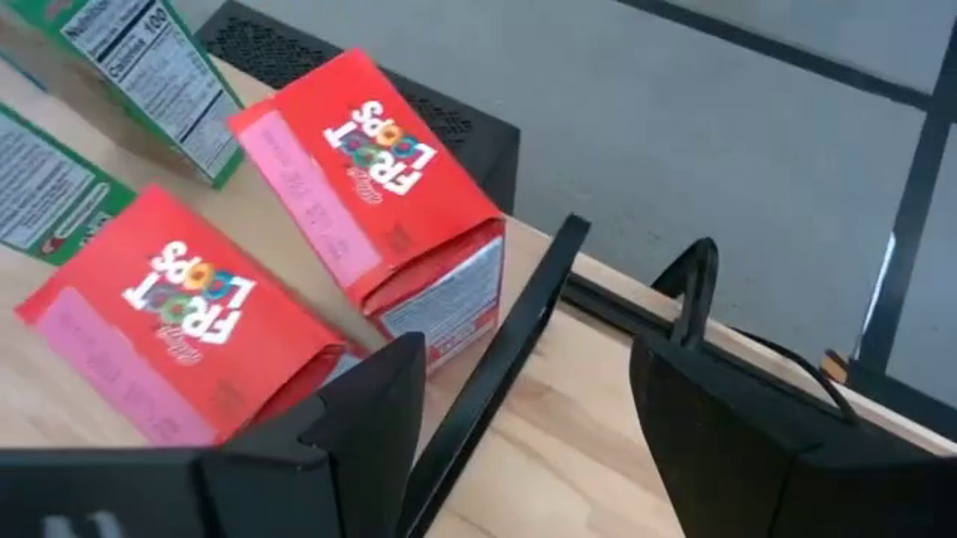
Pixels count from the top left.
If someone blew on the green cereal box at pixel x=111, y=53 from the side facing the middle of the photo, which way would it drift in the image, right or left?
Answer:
left
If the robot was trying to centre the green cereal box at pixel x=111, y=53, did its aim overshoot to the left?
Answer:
no
